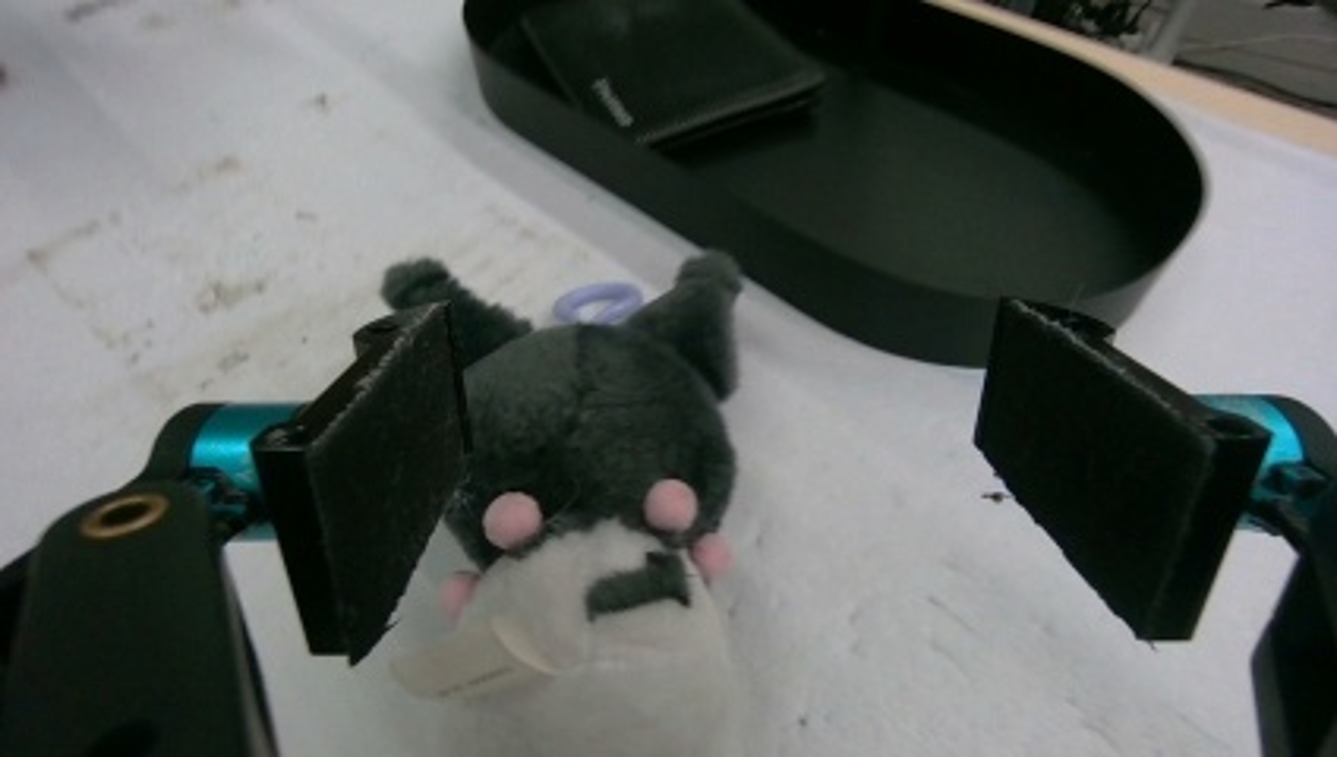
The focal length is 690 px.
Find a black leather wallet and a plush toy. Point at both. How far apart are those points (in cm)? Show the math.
Black leather wallet: at (679, 70), depth ≈ 27.2 cm
Plush toy: at (581, 654), depth ≈ 10.5 cm
Gap across the image ≈ 16.6 cm
Depth gap = 27.2 - 10.5 = 16.7 cm
Straight-line distance = √(gap across the image² + depth gap²) = √(16.6² + 16.7²) = 23.5 cm
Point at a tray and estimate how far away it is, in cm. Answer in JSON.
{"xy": [982, 178], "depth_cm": 25.9}
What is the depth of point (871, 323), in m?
0.204
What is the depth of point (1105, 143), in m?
0.256
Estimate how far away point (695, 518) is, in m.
0.135
